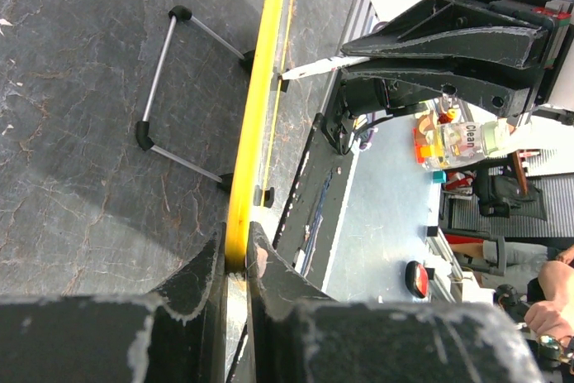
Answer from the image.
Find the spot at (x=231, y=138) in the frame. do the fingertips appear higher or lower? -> lower
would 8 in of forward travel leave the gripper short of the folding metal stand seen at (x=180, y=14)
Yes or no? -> yes
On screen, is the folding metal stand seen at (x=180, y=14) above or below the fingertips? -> above
